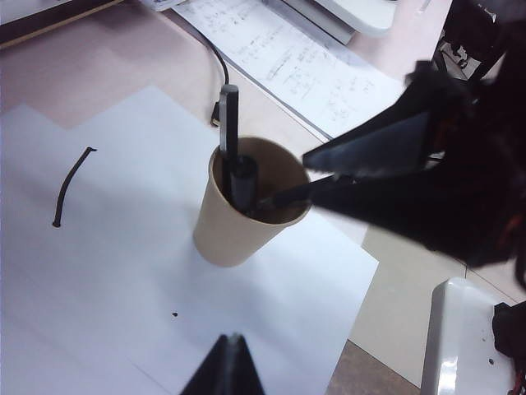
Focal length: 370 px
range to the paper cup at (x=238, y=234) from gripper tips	15.4 centimeters.
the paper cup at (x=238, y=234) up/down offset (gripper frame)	Down: 6.2 centimeters.
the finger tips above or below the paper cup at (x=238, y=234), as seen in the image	Below.
